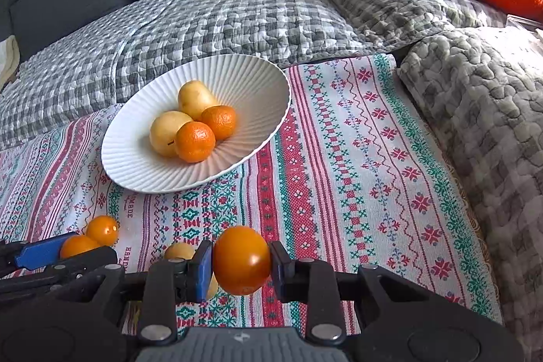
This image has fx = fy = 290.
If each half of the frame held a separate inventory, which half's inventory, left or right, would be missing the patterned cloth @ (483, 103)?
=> Left.
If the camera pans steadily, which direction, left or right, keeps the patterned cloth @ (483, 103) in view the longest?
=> Right.
